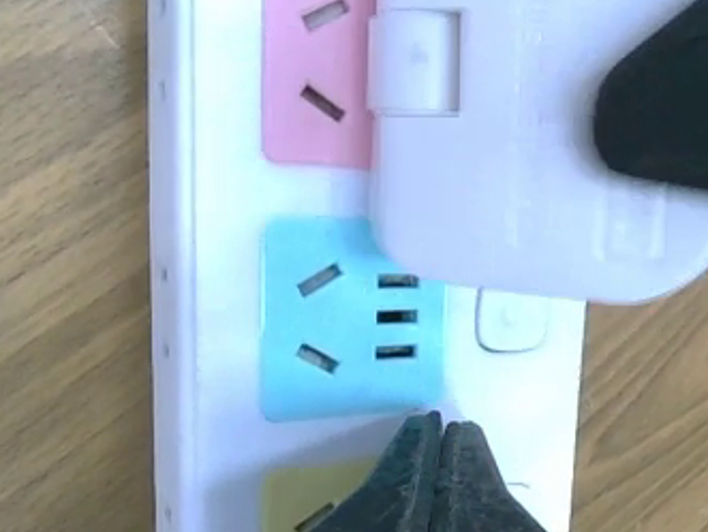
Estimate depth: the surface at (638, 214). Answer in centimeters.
The surface at (638, 214) sits about 10.6cm away.
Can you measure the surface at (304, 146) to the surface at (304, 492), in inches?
Roughly 2.2in in a straight line.
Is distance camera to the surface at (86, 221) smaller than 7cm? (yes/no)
no
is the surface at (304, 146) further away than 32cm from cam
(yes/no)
no
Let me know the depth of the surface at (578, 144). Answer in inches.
About 4.3in.
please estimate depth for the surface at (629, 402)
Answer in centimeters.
It's about 20.4cm away.
